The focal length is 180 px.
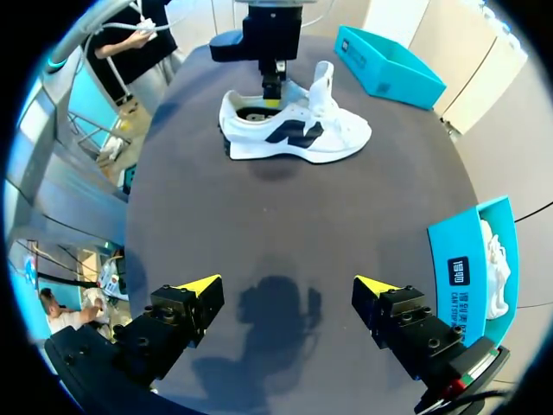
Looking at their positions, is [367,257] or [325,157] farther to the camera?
[325,157]

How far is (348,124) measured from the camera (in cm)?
29.7

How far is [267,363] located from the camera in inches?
8.90

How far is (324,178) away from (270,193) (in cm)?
10.2

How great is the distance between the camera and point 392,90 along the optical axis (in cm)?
39.4

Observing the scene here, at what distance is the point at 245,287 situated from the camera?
265 mm

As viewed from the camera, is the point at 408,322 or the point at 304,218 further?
the point at 304,218

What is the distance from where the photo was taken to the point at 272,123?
0.26 m

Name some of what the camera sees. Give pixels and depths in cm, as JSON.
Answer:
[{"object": "sneaker", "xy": [298, 135], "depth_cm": 28.2}, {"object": "tongue", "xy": [323, 82], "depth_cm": 19.5}]

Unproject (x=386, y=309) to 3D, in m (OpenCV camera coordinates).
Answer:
(0.048, 0.047, 0.070)

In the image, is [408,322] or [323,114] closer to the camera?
[408,322]

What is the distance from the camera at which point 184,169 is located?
0.32m

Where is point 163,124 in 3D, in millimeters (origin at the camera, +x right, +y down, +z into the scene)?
(-330, -233, 358)

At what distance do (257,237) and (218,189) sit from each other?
11.4cm

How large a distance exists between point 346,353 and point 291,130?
1.280 feet

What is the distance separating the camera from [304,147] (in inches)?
12.03

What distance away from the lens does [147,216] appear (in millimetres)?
287

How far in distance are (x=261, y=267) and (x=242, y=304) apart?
0.228ft
